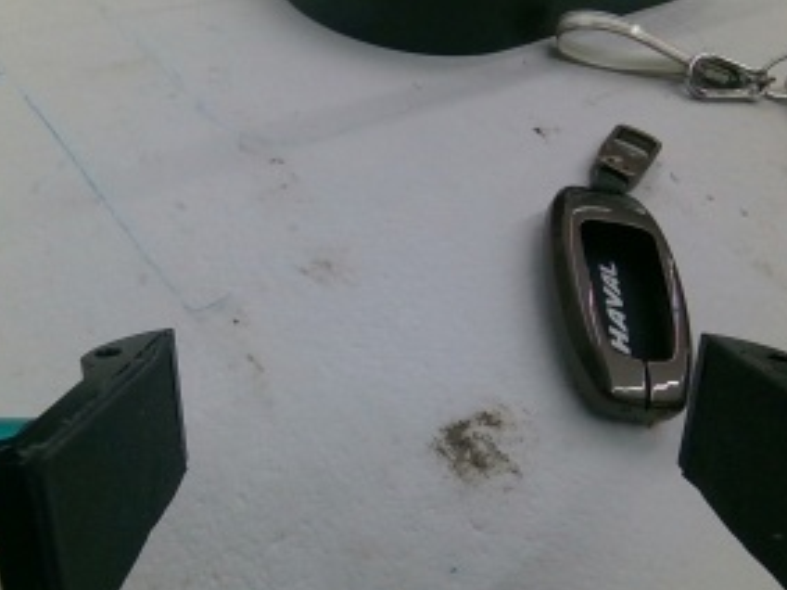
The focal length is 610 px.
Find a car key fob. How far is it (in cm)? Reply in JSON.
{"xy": [615, 279], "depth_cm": 19.2}
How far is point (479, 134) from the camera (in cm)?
24.9
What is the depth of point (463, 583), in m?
0.138
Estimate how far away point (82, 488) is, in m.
0.067
